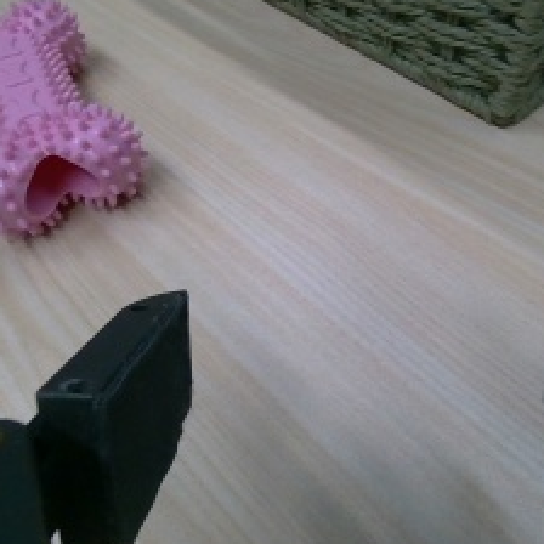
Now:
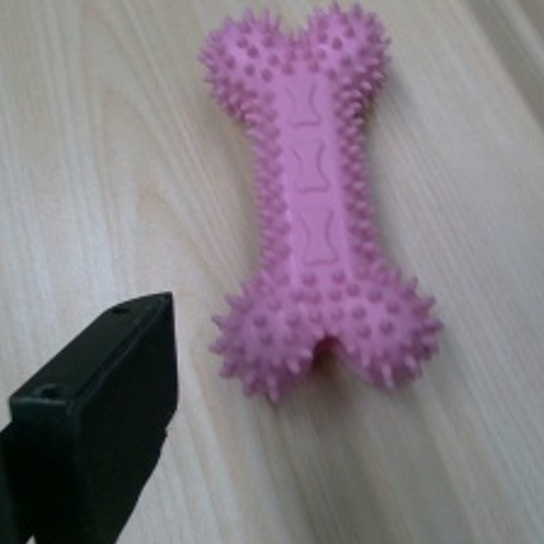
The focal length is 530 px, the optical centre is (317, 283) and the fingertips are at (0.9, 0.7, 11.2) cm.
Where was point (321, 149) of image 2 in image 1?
[24, 63]
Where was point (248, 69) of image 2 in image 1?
out of view
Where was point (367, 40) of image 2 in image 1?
[52, 9]
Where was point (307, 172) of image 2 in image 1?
[14, 75]
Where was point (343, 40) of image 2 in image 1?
[32, 11]
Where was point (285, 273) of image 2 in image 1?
[3, 129]
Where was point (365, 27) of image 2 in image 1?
[49, 4]
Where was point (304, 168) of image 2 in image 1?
[11, 74]
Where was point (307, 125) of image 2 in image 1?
[11, 56]
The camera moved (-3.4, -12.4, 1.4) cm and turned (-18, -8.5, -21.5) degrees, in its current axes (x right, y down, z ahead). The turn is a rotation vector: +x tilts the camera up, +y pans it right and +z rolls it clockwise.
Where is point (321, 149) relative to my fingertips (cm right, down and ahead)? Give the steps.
Match in image 1: (24, 63)
Lens distortion: small
With the camera's turn undone = (24, 63) rotated by (18, 8.5, 21.5) degrees = (211, -247)
Shift in y = -247 - 149 = -396 px
Pixels from centre = -247 - 283 = -530 px
Depth = (focal length * move down - pixels from centre * move ahead) / shift = (530 * (-12.4) - (-530) * 1.4) / (-396) = (-6572 - (-742)) / (-396) = -5830 / (-396) = 14.7 cm
Right of the camera = (x - centre x) * depth / focal length = (321 - 317) * 14.7 / 530 = 0.1 cm
Down from the camera = (y - centre y) * depth / focal length = (149 - 283) * 14.7 / 530 = -3.7 cm
Offset = (right, down, depth) - fingertips = (0.1, -3.7, 14.7) - (0.9, 0.7, 11.2) = (-0.8, -4.4, 3.5) cm
Between the fingers? no
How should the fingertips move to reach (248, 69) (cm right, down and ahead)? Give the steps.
Match in image 1: out of view, so can't triangulate
Depth ~ 15.4 cm
Right of the camera = (x - centre x) * depth / focal length = (248 - 317) * 15.4 / 530 = -2.0 cm
Down from the camera = (y - centre y) * depth / focal length = (69 - 283) * 15.4 / 530 = -6.2 cm
Offset = (right, down, depth) - fingertips = (-2.0, -6.2, 15.4) - (0.9, 0.7, 11.2) = (-2.9, -6.9, 4.2) cm
Between the fingers? no
